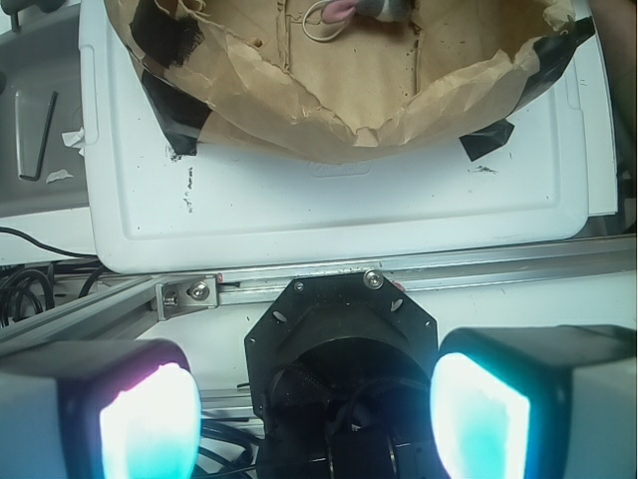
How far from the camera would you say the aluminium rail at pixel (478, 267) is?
267 mm
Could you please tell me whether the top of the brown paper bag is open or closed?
It is open.
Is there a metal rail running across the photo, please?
Yes, there is.
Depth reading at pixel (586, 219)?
261 mm
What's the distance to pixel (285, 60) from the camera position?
257 mm
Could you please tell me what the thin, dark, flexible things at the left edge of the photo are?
They are black cables.
